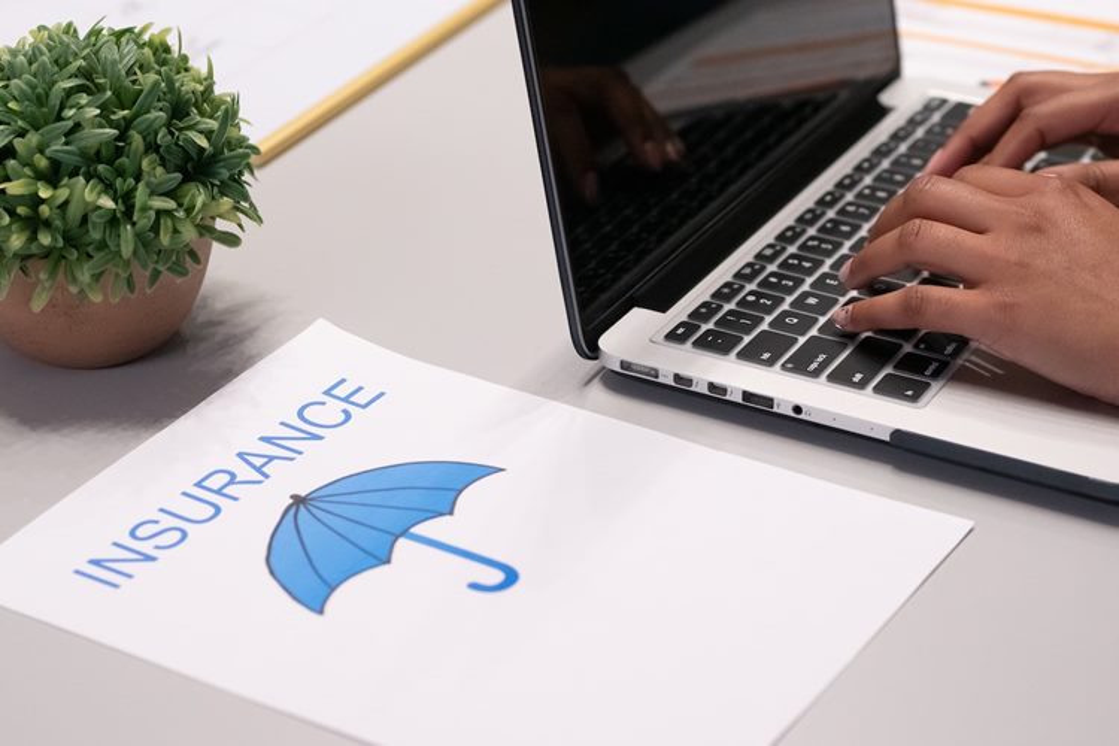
Q1. From this vantage point, how far off is the laptop keyboard at (x=813, y=287), in cm? Round it.
A1. 98

Q2. Say the depth of point (x=682, y=290). [cm] Round it.
A2. 97

Q3. Out of point (x=405, y=155) and point (x=875, y=327), which is closer in?
A3. point (x=875, y=327)

Q4. Can you tell how far point (x=610, y=167) is from the camera, in cm? Round it.
A4. 95

Q5. Give an estimate of the distance between point (x=875, y=327) and the laptop keyboard at (x=813, y=287). [cm] Round it.
A5. 5

Q6. Distance, point (x=610, y=167) to point (x=682, y=290), in cm? Round it.
A6. 6

